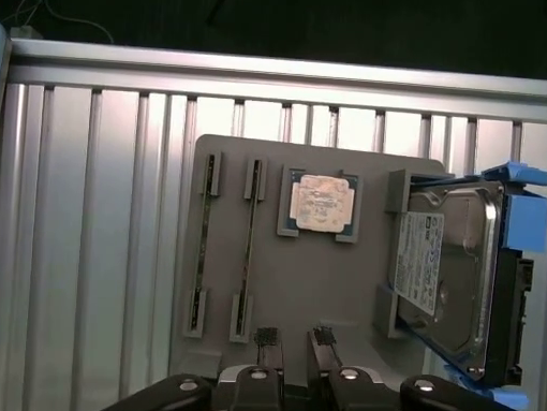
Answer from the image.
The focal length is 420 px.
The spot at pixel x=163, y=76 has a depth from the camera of 0.4m.
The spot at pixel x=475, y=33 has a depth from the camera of 1.2m.
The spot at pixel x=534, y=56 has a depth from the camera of 1.2m.
